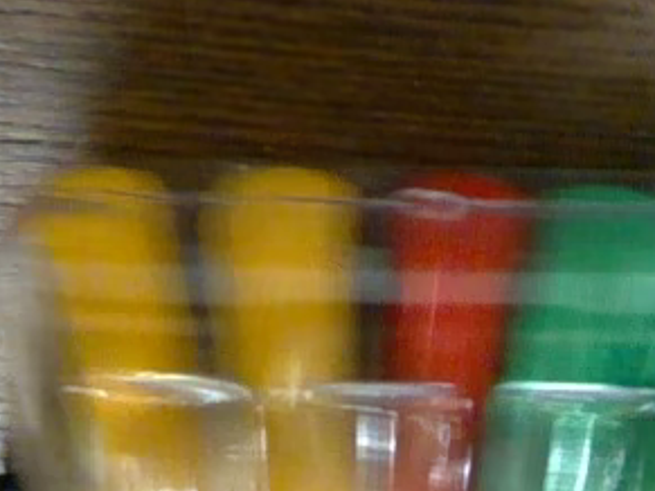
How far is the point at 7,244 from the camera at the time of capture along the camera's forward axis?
0.258 feet

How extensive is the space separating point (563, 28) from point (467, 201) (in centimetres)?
1.9

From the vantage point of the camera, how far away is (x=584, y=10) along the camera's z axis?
64 millimetres

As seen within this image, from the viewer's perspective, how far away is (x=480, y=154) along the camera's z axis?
0.072 meters

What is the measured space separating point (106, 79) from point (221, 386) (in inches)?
1.20

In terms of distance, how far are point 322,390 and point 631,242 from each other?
0.029 m

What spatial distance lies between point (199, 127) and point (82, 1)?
0.015 m

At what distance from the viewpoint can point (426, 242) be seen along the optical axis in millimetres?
61

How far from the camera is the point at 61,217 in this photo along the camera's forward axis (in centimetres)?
6.4

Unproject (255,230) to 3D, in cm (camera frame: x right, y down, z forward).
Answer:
(-0.6, -0.1, 6.2)

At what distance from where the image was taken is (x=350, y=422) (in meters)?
0.063

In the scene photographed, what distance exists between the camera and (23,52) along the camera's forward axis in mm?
68

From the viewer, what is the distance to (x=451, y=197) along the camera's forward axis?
62 millimetres

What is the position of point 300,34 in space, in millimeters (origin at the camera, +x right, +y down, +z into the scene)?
(-2, -19, 66)

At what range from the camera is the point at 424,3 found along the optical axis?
0.211 ft

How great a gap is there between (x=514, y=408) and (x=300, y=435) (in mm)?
19

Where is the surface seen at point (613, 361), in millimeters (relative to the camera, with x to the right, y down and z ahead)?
(24, 10, 61)

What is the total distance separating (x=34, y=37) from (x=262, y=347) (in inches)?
1.39
